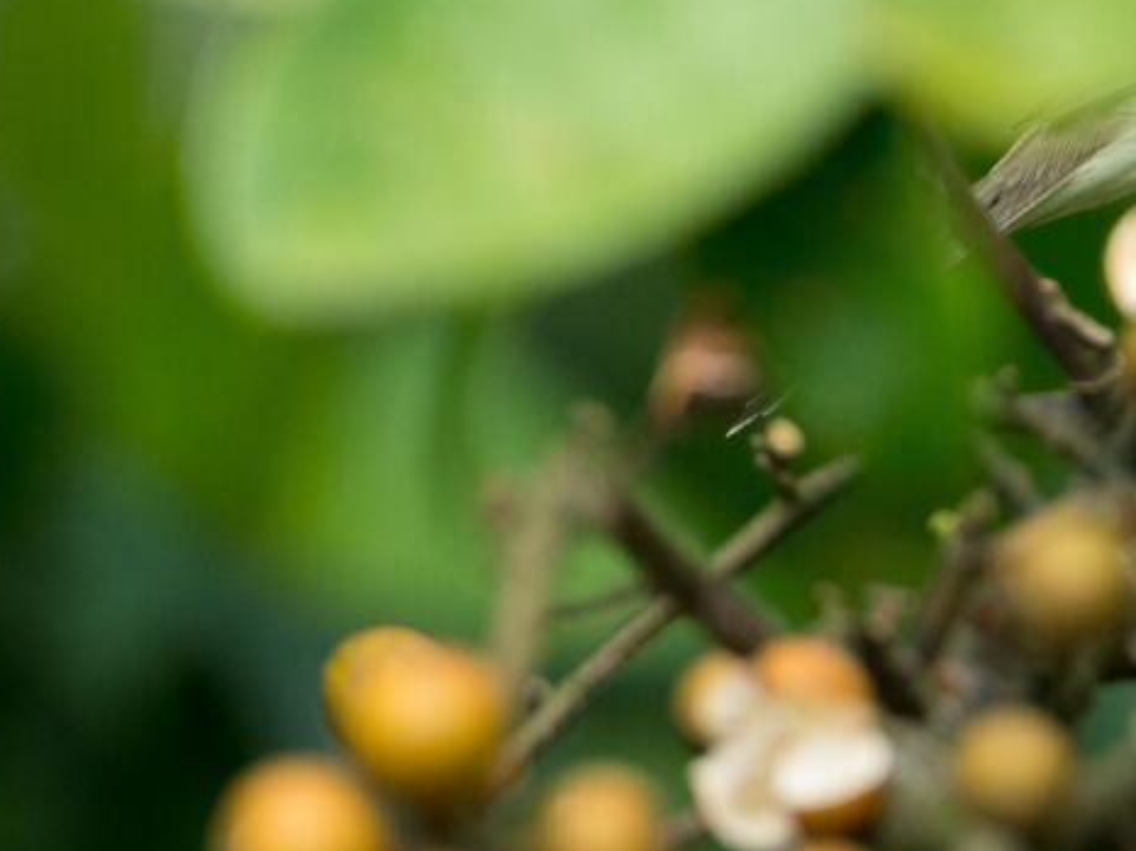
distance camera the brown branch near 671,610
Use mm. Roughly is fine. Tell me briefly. About 674 mm.
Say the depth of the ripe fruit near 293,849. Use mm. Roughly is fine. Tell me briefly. 634 mm or so.
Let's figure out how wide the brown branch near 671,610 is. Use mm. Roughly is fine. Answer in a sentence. It measures about 4 mm.
